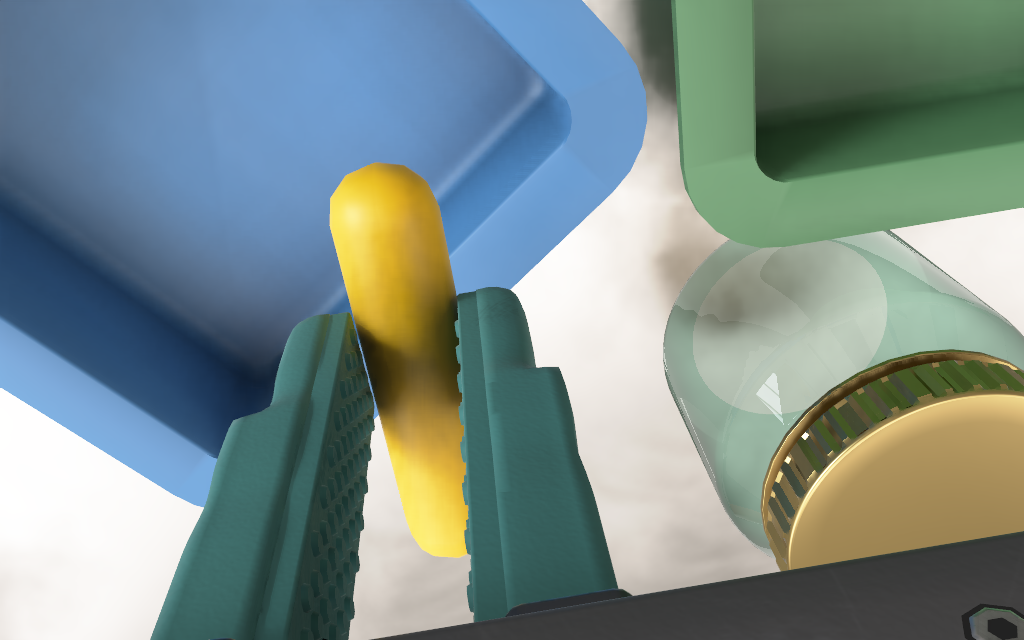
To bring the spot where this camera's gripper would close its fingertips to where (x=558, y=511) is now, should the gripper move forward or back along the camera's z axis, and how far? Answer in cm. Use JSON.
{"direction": "back", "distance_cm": 5.9}

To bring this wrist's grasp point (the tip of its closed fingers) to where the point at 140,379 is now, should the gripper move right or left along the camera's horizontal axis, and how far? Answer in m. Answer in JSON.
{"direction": "left", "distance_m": 0.085}

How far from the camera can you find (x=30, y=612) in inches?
12.64

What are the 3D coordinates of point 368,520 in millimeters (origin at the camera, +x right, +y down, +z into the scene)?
(-52, 73, 314)

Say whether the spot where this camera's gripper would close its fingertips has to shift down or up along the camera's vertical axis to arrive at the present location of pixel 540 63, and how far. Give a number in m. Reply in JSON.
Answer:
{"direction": "up", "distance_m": 0.064}

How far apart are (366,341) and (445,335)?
13 millimetres

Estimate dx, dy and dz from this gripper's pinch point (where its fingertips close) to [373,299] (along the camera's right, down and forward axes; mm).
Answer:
(-5, -9, -13)

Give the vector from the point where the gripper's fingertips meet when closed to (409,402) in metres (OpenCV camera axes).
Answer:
(0.000, 0.009, -0.005)

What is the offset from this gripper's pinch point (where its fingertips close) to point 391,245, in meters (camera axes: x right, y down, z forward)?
(-0.002, -0.017, -0.018)

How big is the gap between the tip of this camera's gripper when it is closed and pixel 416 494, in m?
0.027

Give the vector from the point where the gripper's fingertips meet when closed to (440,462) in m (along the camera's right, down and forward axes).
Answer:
(0.004, 0.020, 0.001)

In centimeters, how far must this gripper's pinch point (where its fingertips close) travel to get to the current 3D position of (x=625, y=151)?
8.5

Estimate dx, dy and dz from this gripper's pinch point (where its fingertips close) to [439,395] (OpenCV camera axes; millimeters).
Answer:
(5, 7, -4)

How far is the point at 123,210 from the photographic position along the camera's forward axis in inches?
9.94

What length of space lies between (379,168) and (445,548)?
7.3 cm

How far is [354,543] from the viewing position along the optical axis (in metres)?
0.120

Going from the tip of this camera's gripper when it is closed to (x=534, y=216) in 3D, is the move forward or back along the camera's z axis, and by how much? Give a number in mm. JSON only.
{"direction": "forward", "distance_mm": 62}

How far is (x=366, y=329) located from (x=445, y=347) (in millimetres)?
13

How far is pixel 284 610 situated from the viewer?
0.087 meters

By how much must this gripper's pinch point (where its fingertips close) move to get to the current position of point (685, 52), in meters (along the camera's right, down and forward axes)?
(0.057, -0.067, 0.047)
